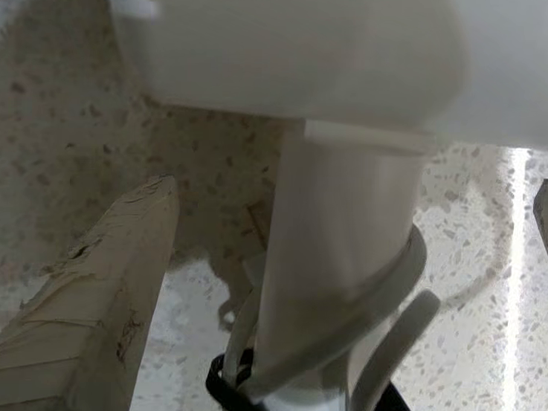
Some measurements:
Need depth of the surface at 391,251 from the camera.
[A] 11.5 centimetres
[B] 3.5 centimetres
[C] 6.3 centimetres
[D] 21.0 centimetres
[A]
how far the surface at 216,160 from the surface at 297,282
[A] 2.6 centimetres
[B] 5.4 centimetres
[B]
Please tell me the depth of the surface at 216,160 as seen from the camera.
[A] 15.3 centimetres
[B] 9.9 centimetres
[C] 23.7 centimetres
[A]
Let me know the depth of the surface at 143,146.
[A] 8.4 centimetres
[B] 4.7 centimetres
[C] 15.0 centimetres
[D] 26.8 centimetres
[C]
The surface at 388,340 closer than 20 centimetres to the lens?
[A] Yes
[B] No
[A]
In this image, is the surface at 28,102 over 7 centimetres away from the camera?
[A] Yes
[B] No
[A]
